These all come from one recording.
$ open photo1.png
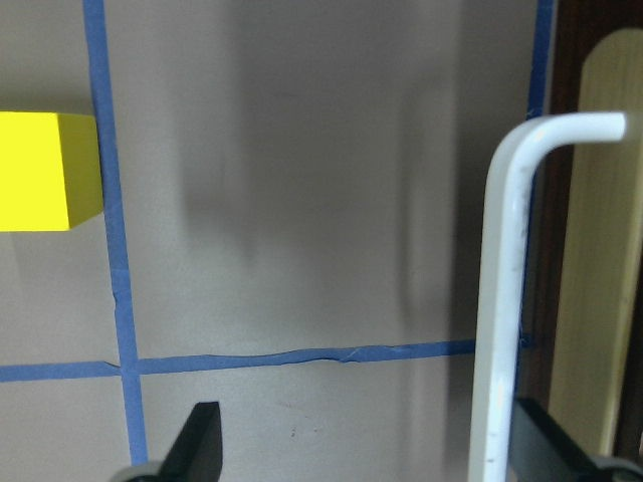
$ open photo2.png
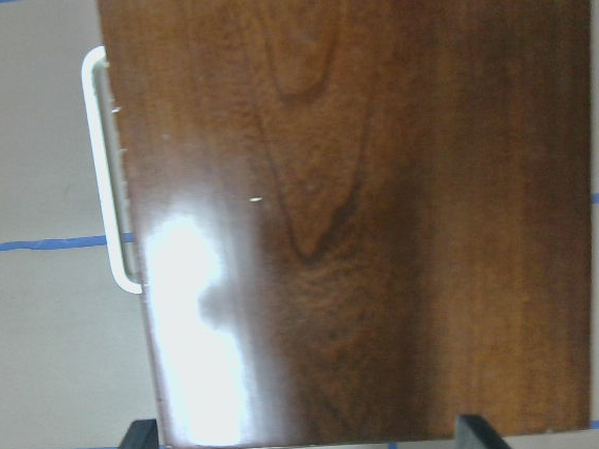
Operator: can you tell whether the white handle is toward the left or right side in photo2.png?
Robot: left
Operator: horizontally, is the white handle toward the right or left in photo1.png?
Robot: right
